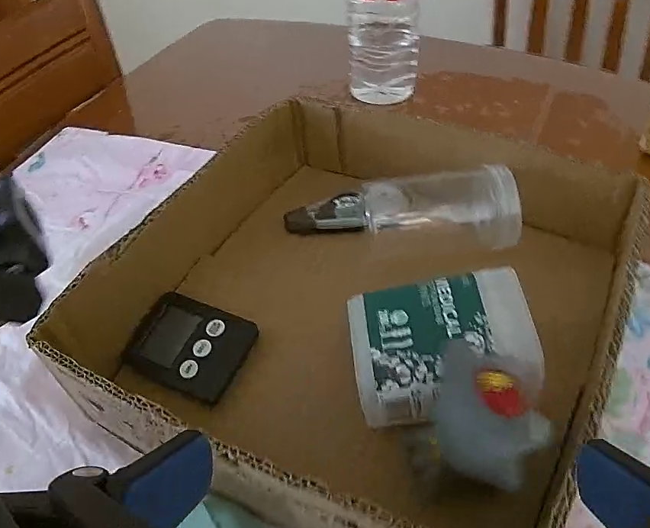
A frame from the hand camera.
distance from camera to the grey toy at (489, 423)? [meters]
Roughly 0.197 m.
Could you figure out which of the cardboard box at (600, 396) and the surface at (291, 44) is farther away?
The surface at (291, 44).
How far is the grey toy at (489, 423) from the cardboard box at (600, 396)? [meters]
Roughly 0.046 m.
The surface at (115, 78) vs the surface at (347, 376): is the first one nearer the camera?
No.
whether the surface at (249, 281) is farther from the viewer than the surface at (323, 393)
Yes.
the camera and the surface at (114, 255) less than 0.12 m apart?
No.
